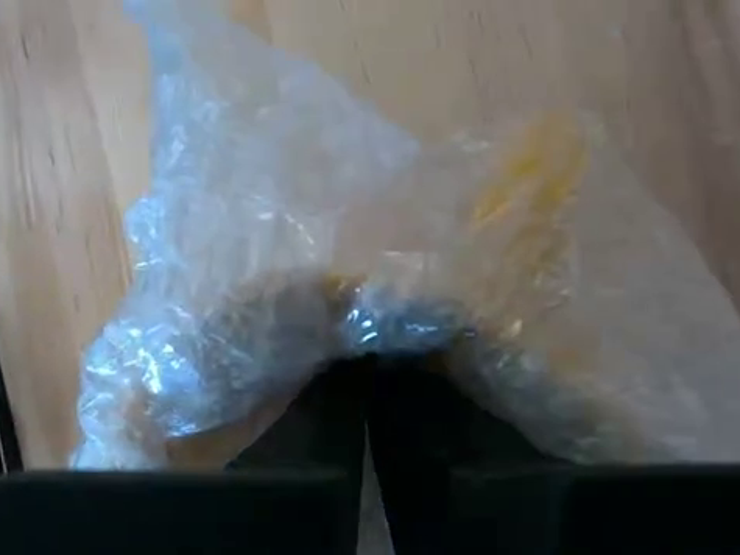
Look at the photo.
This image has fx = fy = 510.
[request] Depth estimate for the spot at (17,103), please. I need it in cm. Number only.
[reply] 19.1
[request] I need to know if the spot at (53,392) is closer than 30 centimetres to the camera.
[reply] Yes.
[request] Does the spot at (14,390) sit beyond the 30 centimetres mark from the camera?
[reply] No.
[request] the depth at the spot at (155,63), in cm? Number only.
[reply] 16.8
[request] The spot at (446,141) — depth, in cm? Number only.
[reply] 14.3
